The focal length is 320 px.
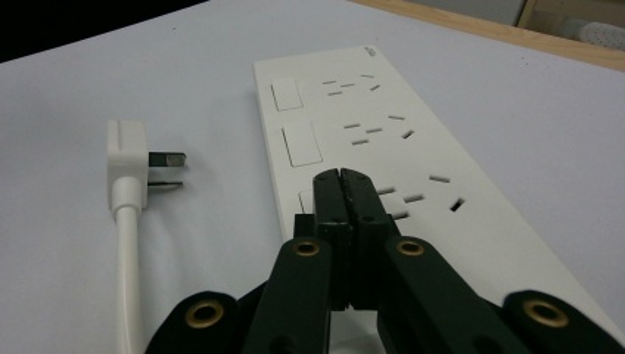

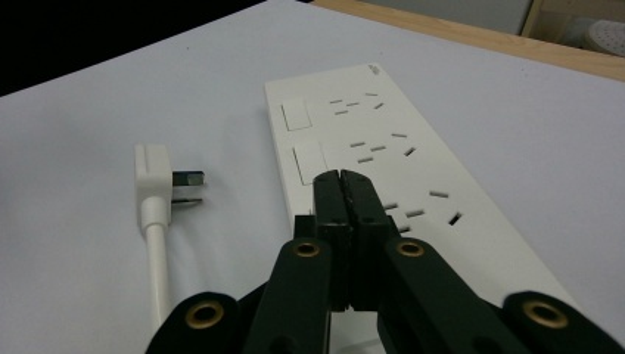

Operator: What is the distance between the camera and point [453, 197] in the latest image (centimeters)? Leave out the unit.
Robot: 14
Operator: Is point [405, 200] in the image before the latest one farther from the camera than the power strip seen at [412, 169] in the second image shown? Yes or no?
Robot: No.
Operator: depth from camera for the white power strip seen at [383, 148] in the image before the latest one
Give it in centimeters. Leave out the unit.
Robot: 14
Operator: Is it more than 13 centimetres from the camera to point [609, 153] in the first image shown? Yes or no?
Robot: Yes.
